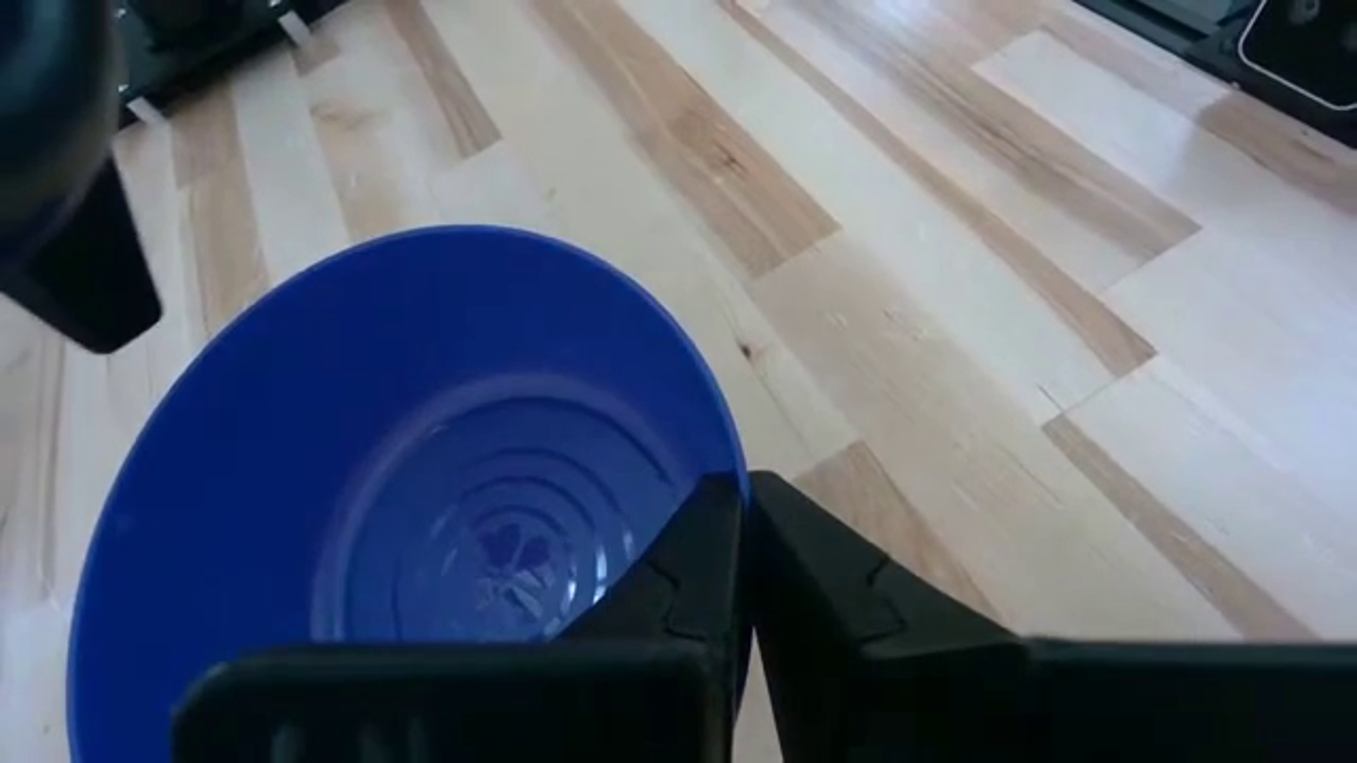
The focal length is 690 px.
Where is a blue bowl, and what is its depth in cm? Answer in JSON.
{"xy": [431, 444], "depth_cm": 15.7}
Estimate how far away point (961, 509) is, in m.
0.196
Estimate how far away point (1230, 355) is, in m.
0.197
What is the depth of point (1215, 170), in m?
0.227
